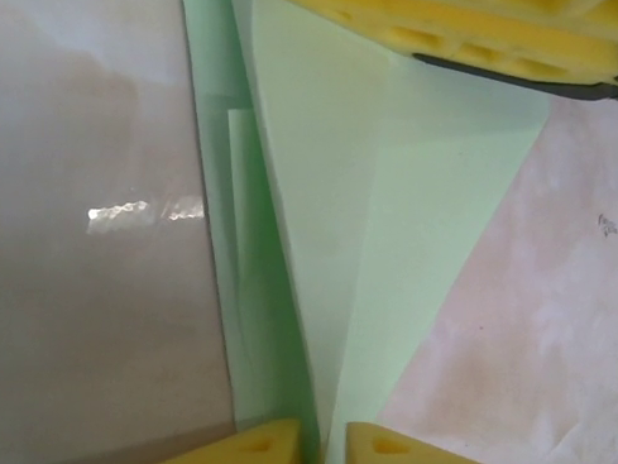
What's the z-distance of the spot at pixel [193, 443] from the camera? Tell me briefly.
The camera is 8 centimeters from the spot at pixel [193, 443].
The spot at pixel [268, 441] further away than the spot at pixel [479, 128]? (yes/no)
No.
Is the spot at pixel [110, 43] less than 4 centimeters away from where the picture was taken? (yes/no)
No.
Camera distance of the spot at pixel [362, 123]? Tell me briefly.
I'd say 10 centimeters.
Is the spot at pixel [451, 372] in front of the spot at pixel [254, 304], as seen from the camera? (yes/no)
No.
